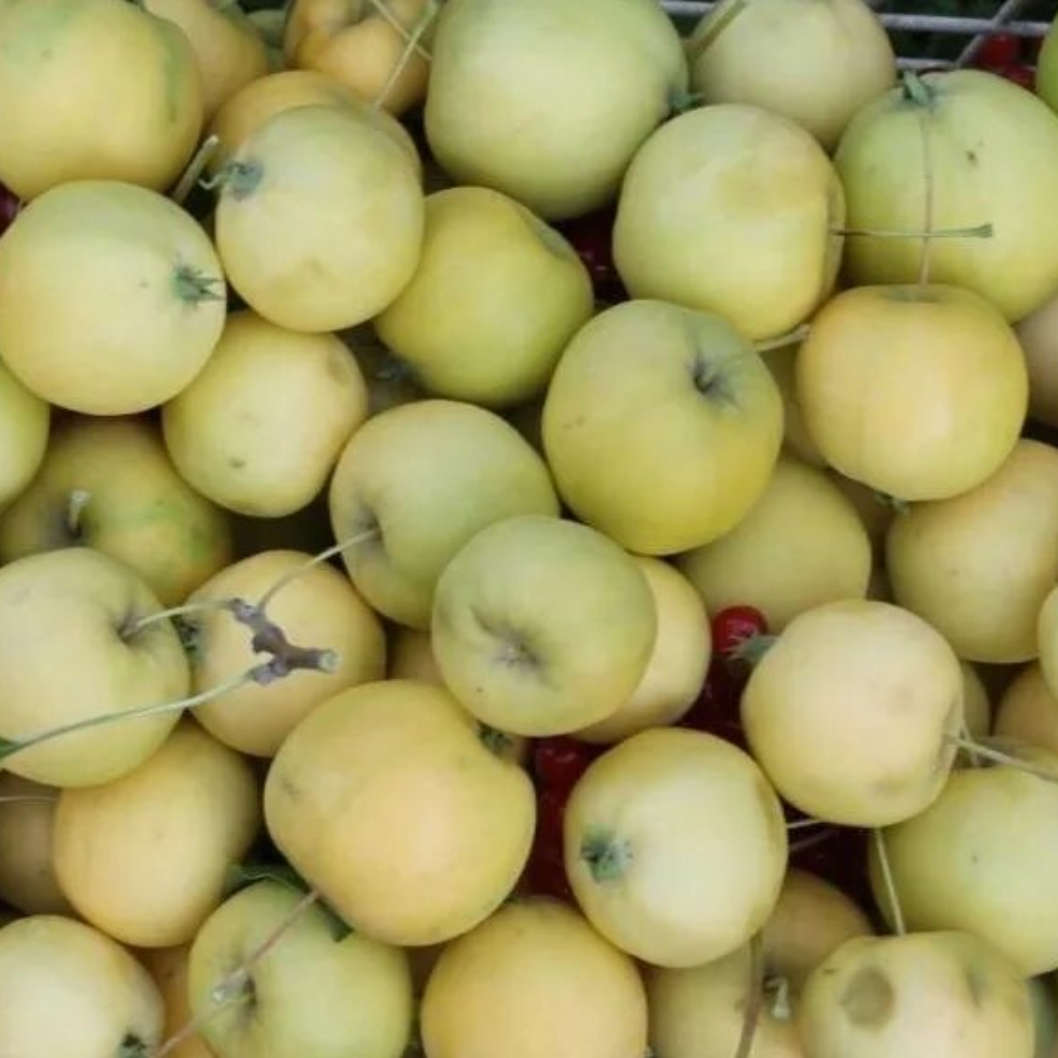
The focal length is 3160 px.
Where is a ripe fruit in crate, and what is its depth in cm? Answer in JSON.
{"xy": [551, 80], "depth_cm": 65.3}
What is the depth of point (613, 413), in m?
0.607
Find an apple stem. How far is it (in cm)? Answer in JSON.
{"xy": [1057, 779], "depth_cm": 60.5}
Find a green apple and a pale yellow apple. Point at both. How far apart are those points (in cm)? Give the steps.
Green apple: pixel (661, 425), depth: about 60.2 cm
Pale yellow apple: pixel (400, 812), depth: about 58.2 cm
Offset across the image: about 8.7 cm
Depth offset = 60.2 - 58.2 = 2.0 cm
Distance = sqrt(offset across the image^2 + depth offset^2) = sqrt(8.7^2 + 2.0^2) = 8.9 cm
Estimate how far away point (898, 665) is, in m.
0.600
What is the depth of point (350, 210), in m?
0.613
